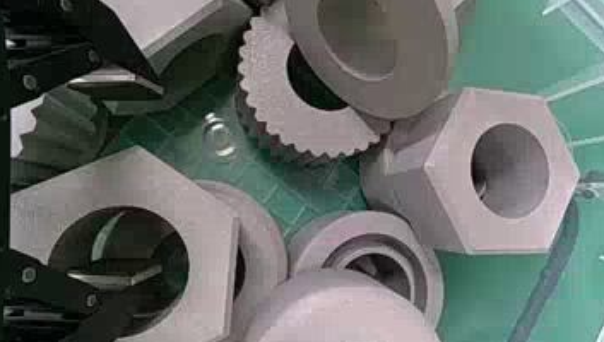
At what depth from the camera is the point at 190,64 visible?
233 mm

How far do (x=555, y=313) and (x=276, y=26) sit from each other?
0.699ft

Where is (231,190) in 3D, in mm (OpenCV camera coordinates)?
(-39, 11, 207)

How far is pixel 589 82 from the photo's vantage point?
189mm

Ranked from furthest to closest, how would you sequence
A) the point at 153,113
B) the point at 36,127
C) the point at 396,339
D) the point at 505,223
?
the point at 153,113 → the point at 505,223 → the point at 396,339 → the point at 36,127

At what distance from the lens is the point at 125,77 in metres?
0.14

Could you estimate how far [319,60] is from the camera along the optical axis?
21.6cm

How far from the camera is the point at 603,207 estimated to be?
7.21 inches

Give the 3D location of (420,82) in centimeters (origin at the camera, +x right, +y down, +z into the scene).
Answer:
(5.6, -4.2, 17.3)

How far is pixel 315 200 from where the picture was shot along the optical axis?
0.27 meters

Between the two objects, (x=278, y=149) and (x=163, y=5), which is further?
(x=278, y=149)

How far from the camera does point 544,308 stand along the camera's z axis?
0.18 metres

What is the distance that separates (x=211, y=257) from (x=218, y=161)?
124 mm

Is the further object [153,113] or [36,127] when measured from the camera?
[153,113]

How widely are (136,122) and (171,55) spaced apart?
0.09m

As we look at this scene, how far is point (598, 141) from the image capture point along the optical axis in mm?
206

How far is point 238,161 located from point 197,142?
0.03 m

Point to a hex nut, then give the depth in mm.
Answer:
(213, 253), 150 mm
